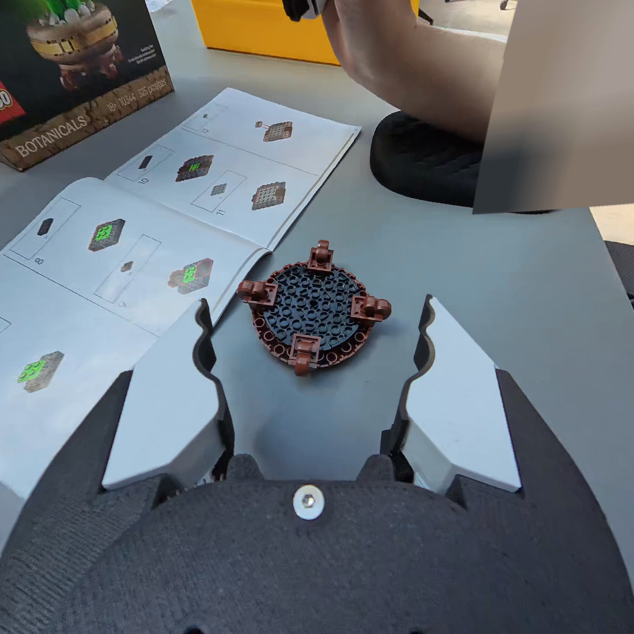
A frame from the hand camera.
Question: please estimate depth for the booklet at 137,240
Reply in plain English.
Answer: It's 0.201 m away.

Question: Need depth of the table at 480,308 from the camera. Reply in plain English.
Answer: Roughly 0.194 m from the viewpoint.

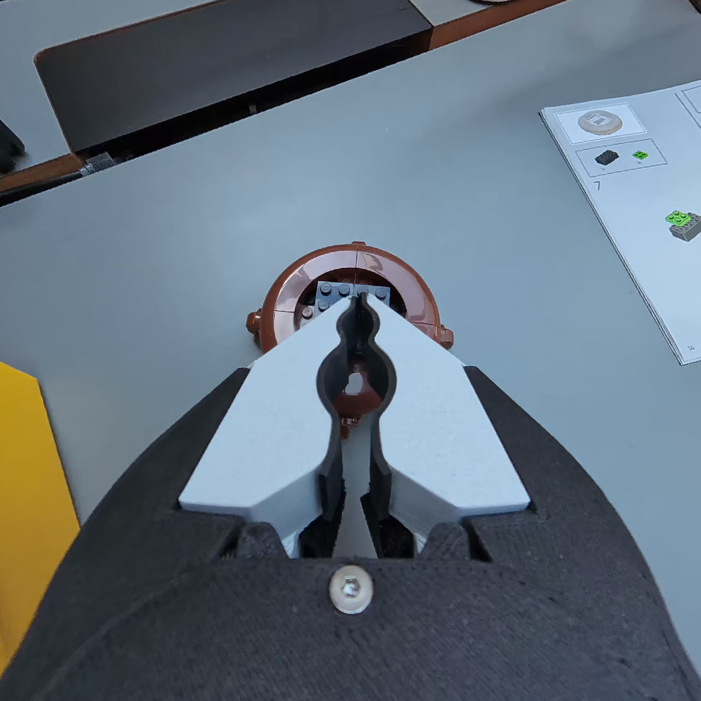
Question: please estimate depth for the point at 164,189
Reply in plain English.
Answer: It's 0.208 m away.

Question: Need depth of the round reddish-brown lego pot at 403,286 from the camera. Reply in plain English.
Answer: Roughly 0.162 m from the viewpoint.

